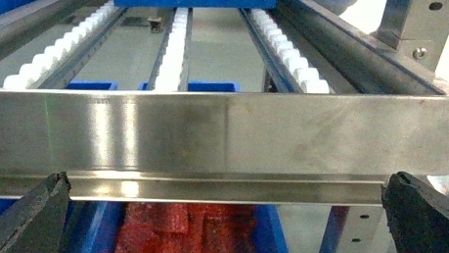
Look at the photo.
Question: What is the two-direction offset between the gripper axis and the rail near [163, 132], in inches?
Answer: 1.2 inches to the left, 4.1 inches down

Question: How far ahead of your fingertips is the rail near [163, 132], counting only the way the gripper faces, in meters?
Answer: 0.170 meters

